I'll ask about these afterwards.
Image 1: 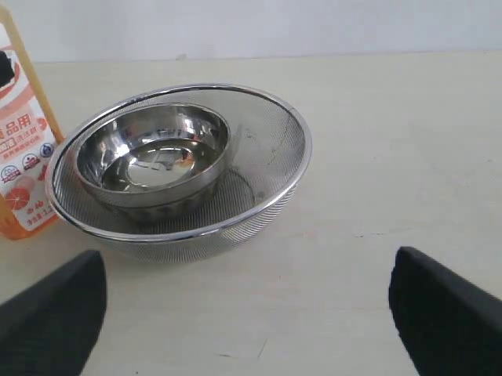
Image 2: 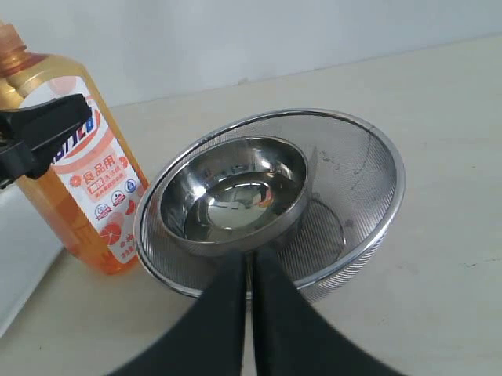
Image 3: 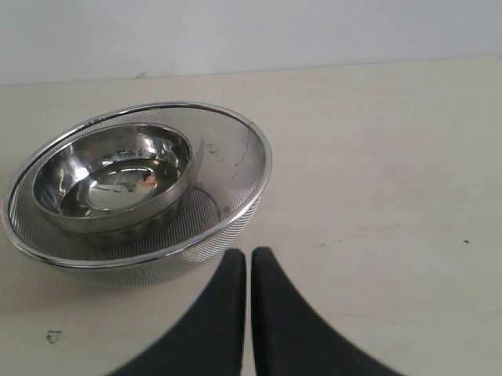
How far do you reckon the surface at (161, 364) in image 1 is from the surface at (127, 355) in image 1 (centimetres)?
2.6
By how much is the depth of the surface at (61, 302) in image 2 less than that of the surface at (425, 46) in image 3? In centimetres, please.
24.8
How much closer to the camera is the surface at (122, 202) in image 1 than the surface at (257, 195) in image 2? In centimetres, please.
5.7
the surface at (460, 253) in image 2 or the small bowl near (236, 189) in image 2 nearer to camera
surface at (460, 253) in image 2
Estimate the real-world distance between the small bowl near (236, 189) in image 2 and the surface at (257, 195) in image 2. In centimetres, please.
2.5
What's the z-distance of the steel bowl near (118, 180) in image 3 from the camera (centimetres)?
37.3
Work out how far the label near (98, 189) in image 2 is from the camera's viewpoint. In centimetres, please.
34.7
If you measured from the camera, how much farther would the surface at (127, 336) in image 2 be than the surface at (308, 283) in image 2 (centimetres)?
10.3
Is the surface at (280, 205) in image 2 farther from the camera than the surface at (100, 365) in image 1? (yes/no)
Yes
